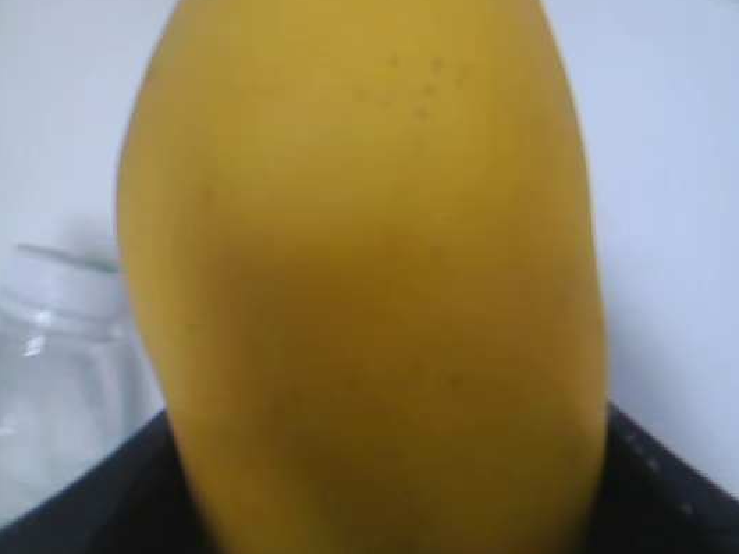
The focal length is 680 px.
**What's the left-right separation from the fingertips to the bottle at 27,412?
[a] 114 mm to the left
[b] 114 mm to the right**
[a] 114 mm to the left

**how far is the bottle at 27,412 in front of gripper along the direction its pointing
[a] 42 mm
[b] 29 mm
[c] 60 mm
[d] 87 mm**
[d] 87 mm

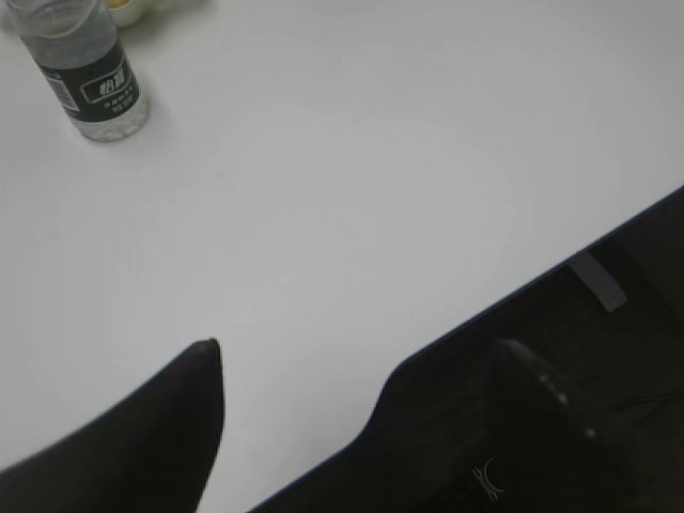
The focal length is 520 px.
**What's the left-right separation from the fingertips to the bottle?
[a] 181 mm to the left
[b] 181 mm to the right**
[a] 181 mm to the left

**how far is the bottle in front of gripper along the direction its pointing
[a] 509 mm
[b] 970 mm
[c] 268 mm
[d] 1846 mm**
[c] 268 mm

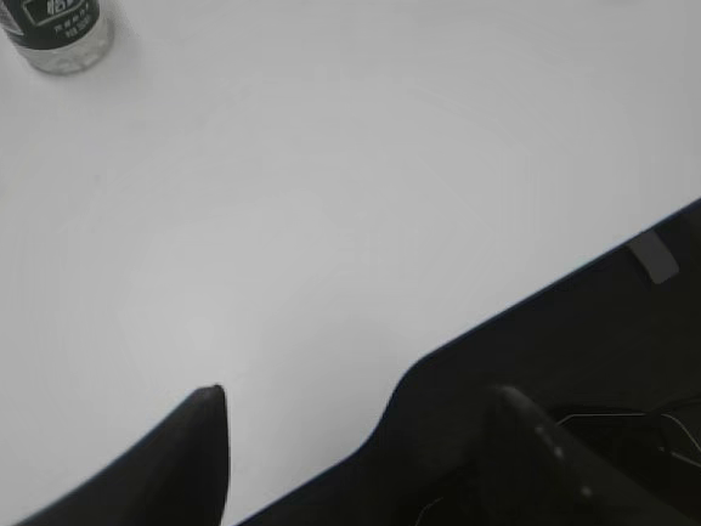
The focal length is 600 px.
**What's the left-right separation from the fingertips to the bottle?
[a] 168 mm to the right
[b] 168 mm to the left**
[b] 168 mm to the left

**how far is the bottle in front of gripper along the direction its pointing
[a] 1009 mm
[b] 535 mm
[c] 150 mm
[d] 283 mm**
[d] 283 mm

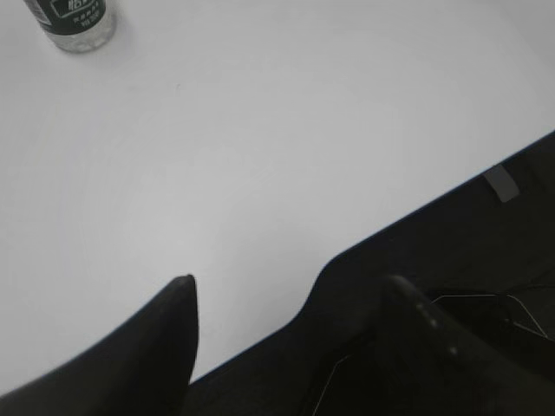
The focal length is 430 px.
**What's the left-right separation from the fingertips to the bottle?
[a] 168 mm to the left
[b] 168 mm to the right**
[a] 168 mm to the left

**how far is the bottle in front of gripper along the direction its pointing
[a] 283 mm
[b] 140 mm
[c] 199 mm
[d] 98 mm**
[a] 283 mm

